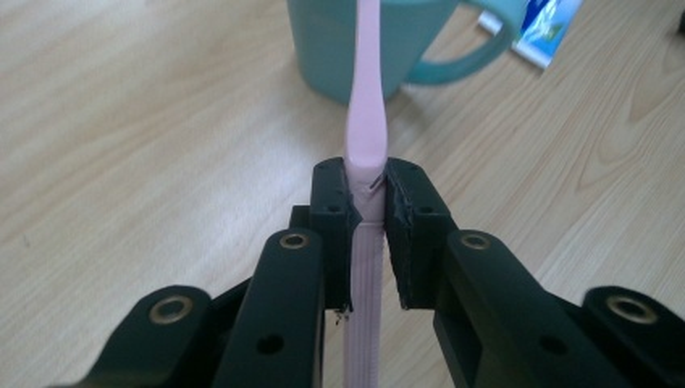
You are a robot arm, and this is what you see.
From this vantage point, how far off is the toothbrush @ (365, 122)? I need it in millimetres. About 88 mm from the camera.
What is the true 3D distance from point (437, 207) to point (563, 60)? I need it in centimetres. The distance is about 24.7 cm.
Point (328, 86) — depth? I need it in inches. About 8.3 in from the camera.
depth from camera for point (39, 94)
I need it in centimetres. Estimated at 20.7 cm.
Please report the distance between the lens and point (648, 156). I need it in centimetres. Close to 24.6 cm.
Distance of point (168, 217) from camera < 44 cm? yes
